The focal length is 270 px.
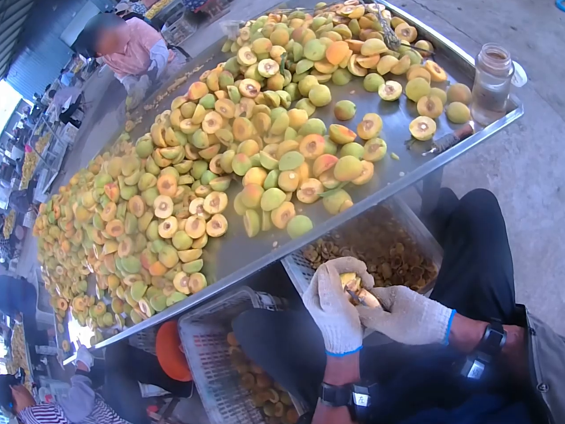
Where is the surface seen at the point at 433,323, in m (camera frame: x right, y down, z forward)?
(0.192, 0.148, 0.295)

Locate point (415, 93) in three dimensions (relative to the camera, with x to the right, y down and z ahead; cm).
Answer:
(31.8, -29.7, 57.1)

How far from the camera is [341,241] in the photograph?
36.61 inches

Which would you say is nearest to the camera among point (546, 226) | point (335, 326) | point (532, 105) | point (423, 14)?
point (335, 326)

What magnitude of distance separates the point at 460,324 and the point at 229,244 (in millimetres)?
588

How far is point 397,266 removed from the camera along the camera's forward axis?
2.431 feet

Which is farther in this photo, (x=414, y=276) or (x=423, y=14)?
(x=423, y=14)

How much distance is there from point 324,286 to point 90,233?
3.052 feet

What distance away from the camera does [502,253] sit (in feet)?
1.15

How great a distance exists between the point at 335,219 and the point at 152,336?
109.5 centimetres

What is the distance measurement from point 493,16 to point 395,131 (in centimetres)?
157.0

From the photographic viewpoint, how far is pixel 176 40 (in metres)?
2.60

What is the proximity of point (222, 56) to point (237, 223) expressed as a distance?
91.6 centimetres

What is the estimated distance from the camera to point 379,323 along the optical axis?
0.32 metres

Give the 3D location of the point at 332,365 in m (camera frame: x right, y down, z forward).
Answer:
(0.063, 0.221, 0.345)

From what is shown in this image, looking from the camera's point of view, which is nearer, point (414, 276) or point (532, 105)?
point (414, 276)

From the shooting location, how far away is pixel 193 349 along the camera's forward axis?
2.764ft

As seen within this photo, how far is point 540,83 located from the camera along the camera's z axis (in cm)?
80.9

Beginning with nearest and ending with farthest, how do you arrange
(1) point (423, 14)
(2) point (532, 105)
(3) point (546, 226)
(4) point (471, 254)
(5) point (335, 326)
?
(5) point (335, 326) → (4) point (471, 254) → (3) point (546, 226) → (2) point (532, 105) → (1) point (423, 14)

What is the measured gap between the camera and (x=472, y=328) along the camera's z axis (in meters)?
0.28

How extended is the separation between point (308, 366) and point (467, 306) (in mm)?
319

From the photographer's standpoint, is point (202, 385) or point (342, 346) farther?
point (202, 385)

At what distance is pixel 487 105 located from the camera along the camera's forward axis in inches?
17.60
